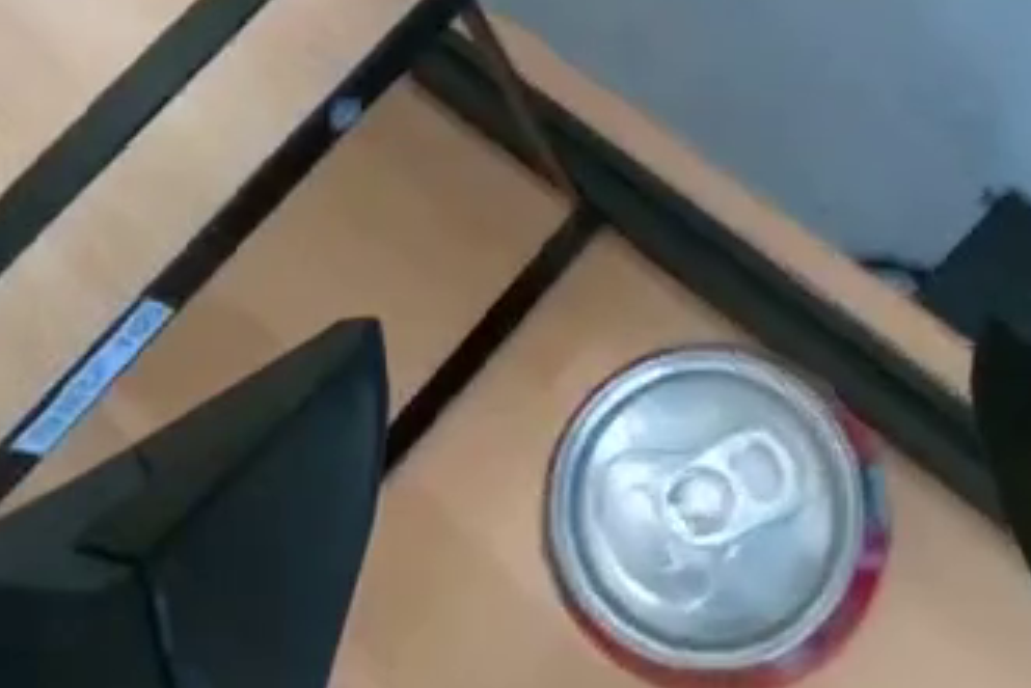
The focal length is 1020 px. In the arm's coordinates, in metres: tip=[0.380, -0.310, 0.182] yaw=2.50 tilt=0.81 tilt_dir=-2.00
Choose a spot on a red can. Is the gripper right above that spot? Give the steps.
Red can: at (714, 508)
Where the gripper would land: (725, 474)
Error right in the image ≈ -0.002 m
Error up in the image ≈ -0.005 m
Image right, in the arm's axes = (cos(yaw), sin(yaw)) = (cos(2.50), sin(2.50)) = (-0.801, 0.598)
Image up, in the arm's axes = (-sin(yaw), cos(yaw)) = (-0.598, -0.801)
Move = error right * image right + error up * image up = -0.002 * (-0.801, 0.598) + (-0.005) * (-0.598, -0.801) = (0.005, 0.003) m
Goal = tip + move = (0.380, -0.310) + (0.005, 0.003) = (0.385, -0.307) m
Length of the move = sqrt(0.005^2 + 0.003^2) = 0.006 m
Lined up (within 0.02 m)? 0.006 < 0.02, so yes
